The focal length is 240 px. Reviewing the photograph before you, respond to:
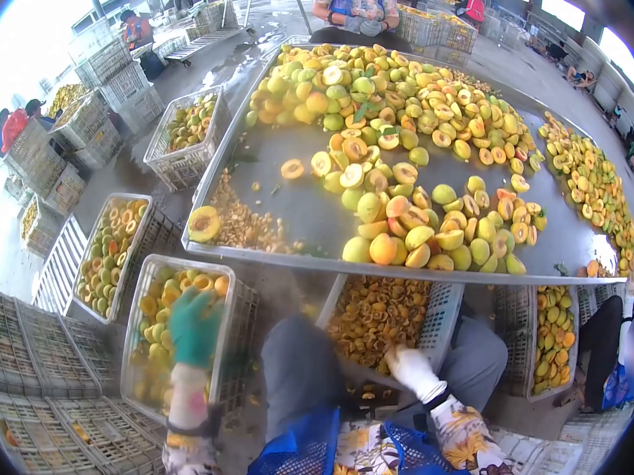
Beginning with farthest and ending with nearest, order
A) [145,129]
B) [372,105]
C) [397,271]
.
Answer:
1. [145,129]
2. [372,105]
3. [397,271]

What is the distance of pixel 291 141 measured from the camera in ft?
2.284

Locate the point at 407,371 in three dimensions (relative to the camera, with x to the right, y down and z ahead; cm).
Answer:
(18.2, 26.7, 40.9)

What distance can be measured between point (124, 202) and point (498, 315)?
68.96 inches

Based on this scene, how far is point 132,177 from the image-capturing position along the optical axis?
128.9 cm

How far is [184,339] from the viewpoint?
308mm

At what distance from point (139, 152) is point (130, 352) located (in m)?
1.546

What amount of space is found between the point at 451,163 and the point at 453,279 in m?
0.439

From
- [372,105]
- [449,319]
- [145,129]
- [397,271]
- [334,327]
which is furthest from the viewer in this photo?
[145,129]

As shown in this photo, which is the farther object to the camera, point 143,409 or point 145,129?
point 145,129

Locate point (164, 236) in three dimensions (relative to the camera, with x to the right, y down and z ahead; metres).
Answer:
(-0.656, -0.006, 0.906)

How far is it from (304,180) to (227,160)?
242 millimetres

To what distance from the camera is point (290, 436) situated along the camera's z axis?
0.958 ft

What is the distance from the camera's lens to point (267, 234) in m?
0.535

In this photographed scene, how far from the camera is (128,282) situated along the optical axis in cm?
70.2

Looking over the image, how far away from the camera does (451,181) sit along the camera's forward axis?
0.685 m

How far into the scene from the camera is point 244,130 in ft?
2.325

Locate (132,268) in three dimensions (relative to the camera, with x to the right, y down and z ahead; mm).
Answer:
(-691, 116, 715)

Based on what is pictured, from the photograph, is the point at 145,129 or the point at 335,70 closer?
the point at 335,70

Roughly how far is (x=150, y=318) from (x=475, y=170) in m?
1.199

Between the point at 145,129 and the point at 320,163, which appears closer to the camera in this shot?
the point at 320,163

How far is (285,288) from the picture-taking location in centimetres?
90.6

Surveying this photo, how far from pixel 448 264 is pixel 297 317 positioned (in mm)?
343
